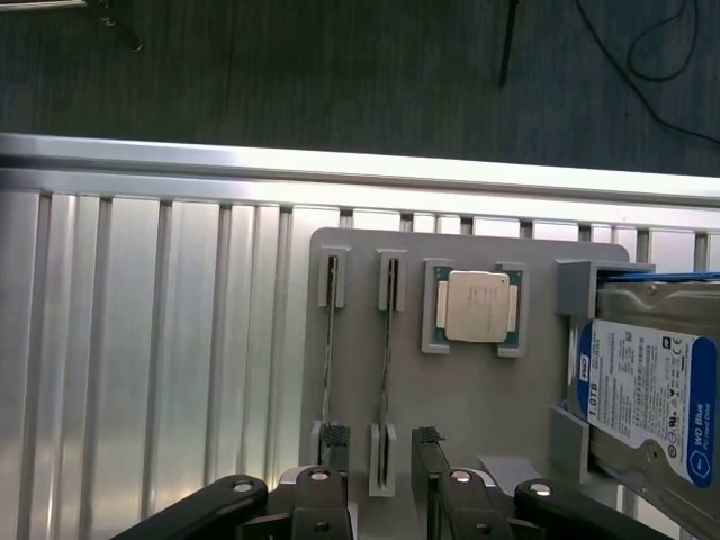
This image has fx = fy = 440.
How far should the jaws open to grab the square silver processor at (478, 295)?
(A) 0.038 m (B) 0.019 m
(A)
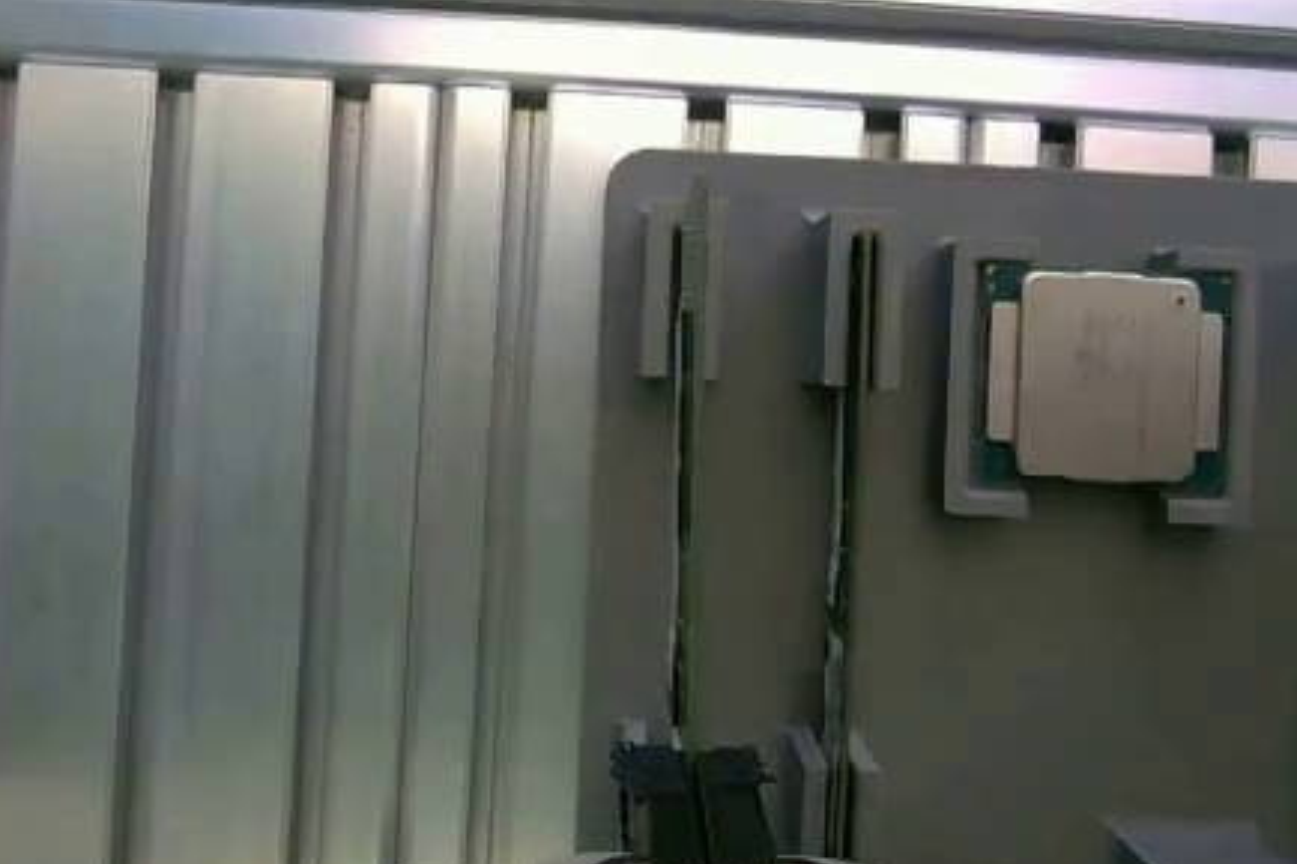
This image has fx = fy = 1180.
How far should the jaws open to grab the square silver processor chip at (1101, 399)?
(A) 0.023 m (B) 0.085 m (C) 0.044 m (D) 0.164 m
(C)
